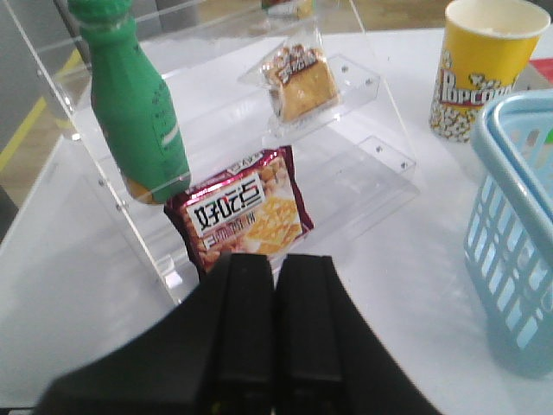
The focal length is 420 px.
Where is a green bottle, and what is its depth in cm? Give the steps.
Position in the image: (133, 108)
Edges: (93, 111), (163, 81)
Size in pixels = sqrt((163 - 93)^2 + (111 - 81)^2) = 76 px
Actual size ≈ 6.2 cm
Depth = focal length * actual size / size in pixels = 420 * 6.2 / 76 = 34.3 cm
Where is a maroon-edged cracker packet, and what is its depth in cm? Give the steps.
Position in the image: (246, 209)
Edges: (186, 246), (297, 187)
Size in pixels = sqrt((297 - 186)^2 + (246 - 187)^2) = 126 px
Actual size ≈ 13.6 cm
Depth = focal length * actual size / size in pixels = 420 * 13.6 / 126 = 45.3 cm
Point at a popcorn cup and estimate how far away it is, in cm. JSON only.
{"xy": [492, 35], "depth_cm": 48.6}
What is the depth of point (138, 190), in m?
0.407
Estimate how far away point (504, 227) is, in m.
0.374
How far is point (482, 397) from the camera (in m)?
0.382
